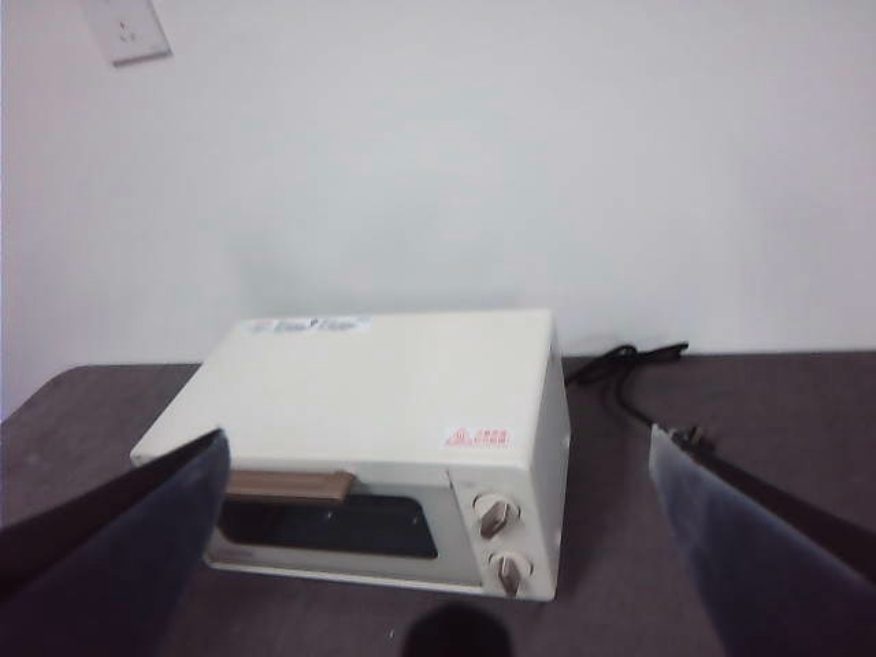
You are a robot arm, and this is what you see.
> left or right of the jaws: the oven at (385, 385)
left
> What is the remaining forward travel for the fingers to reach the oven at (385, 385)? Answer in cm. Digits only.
38.6
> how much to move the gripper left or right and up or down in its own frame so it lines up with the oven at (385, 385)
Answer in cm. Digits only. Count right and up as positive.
[-5.7, -17.9]
